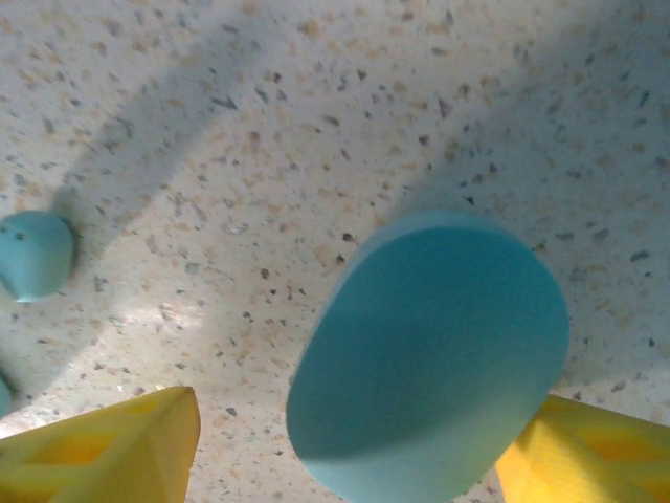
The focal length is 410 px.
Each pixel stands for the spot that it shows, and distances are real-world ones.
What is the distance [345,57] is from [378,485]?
0.09 metres

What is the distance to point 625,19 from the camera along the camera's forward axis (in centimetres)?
7.2

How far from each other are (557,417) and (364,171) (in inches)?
2.31

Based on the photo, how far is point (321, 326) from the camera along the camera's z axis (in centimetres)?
7.3

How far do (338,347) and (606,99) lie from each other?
0.07m

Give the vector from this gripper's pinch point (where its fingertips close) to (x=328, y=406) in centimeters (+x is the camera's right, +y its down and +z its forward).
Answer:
(-0.3, -0.6, -1.6)

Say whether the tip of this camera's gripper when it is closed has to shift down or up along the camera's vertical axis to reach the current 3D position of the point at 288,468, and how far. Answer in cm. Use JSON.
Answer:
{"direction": "down", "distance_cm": 2.3}

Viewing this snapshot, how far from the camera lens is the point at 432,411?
2.92 inches

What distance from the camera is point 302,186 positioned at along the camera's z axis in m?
0.09

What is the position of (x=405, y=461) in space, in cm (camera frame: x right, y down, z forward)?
(1.3, 4.0, 7.8)

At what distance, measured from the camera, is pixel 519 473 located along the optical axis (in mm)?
79

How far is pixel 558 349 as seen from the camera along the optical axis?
0.218ft

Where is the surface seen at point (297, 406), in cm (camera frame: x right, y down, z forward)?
(-0.7, 2.9, 7.8)

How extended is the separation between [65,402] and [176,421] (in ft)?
0.17

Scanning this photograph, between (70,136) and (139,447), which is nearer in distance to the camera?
(139,447)

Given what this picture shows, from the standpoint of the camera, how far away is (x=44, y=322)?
0.11 m

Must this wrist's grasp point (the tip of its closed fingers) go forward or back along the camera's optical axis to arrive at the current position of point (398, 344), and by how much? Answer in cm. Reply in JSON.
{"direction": "back", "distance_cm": 2.2}

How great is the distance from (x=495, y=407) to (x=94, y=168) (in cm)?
9.7

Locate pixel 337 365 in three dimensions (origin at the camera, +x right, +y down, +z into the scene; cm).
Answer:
(0.0, 2.0, 7.4)

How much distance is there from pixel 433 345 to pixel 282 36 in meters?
0.07

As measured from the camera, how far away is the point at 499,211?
0.276 ft

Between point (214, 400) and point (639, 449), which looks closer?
point (639, 449)

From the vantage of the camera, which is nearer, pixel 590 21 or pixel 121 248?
pixel 590 21

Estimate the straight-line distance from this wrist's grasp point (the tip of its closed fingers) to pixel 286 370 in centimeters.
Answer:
1.7

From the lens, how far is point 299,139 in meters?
0.09
